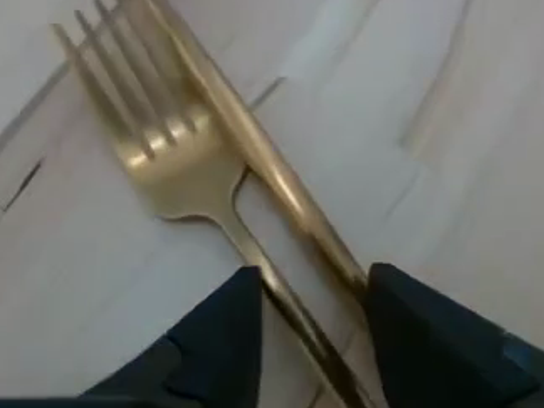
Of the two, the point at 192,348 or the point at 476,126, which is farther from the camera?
the point at 476,126

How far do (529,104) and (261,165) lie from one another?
4.7cm

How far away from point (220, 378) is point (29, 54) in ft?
0.232

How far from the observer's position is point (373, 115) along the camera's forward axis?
93mm

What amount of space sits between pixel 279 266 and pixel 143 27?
0.050m

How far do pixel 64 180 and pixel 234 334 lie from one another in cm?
4.2

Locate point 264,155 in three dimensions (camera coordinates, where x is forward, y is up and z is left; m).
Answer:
(0.092, 0.008, 0.001)

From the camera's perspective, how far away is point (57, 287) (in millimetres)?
89

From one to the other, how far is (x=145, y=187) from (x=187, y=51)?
26 millimetres

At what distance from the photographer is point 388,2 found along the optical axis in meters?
0.097

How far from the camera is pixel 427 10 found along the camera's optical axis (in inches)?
3.80

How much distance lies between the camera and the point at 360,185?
91mm

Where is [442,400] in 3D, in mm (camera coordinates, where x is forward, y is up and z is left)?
(73, -26, -23)

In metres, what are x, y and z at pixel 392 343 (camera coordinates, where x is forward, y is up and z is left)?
(0.091, -0.023, -0.020)

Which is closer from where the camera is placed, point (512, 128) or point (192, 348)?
point (192, 348)

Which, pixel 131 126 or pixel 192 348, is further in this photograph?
pixel 131 126

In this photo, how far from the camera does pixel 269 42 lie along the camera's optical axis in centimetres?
9.7

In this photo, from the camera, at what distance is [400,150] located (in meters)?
0.092

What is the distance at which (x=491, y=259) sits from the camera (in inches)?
3.48

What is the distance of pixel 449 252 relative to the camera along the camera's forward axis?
0.089 m

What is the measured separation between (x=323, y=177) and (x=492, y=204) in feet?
0.093
